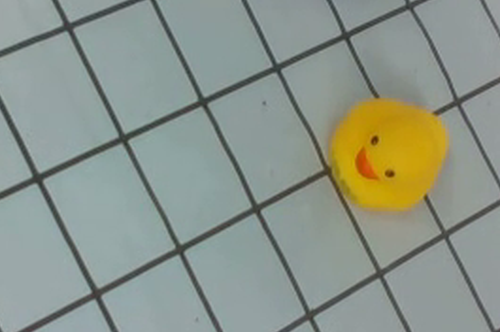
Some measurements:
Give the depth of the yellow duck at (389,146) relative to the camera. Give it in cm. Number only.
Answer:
44.8
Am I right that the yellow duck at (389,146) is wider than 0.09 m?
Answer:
Nope
